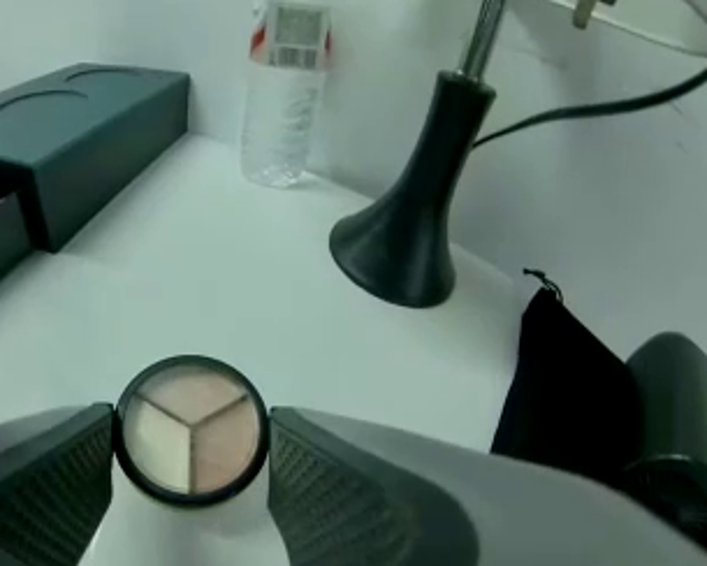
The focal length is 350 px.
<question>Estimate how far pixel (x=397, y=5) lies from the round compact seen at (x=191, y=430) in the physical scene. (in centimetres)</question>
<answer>I'd say 31.8cm.</answer>
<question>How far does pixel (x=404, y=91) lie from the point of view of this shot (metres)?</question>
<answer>Around 0.288m.</answer>
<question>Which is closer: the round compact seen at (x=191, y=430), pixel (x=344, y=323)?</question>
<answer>That would be the round compact seen at (x=191, y=430).</answer>
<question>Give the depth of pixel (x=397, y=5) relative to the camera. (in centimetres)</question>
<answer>Roughly 24.7cm from the viewpoint.</answer>
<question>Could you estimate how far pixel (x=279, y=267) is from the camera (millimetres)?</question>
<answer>Roughly 236mm.</answer>
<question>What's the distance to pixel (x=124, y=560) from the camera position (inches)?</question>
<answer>Somewhere near 3.8in.</answer>
